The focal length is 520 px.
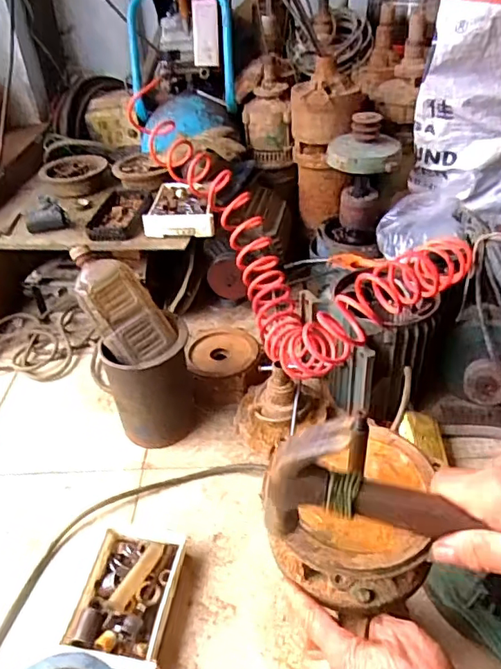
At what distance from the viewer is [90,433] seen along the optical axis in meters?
0.91

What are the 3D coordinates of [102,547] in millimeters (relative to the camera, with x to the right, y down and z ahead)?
(-198, 284, 700)

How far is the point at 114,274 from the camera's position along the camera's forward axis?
2.530 ft

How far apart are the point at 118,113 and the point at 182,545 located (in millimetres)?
1258

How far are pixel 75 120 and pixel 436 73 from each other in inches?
42.41

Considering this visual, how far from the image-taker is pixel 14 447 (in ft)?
2.94

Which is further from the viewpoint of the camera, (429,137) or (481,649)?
(429,137)

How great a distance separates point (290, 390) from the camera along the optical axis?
81.8 centimetres

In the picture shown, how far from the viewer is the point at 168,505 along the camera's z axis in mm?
768

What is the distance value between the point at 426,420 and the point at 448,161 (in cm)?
55.6

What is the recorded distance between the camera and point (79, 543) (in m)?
0.73

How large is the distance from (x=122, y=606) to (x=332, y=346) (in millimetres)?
447

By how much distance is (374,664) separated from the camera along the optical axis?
34.5cm

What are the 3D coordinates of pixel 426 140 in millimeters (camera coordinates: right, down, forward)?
(354, -391, 1054)

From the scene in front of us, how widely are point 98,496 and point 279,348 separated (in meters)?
0.37

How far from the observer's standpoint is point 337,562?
1.269ft

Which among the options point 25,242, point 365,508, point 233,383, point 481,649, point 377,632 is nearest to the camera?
point 365,508

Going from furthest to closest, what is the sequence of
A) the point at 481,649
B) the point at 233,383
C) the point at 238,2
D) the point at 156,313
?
the point at 238,2 → the point at 233,383 → the point at 156,313 → the point at 481,649

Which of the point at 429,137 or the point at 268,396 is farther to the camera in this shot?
the point at 429,137

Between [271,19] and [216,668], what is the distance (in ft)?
4.75

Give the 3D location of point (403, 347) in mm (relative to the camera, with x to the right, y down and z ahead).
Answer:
(230, 19, 785)

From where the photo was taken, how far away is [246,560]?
70.0 cm

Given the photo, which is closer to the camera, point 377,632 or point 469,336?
point 377,632
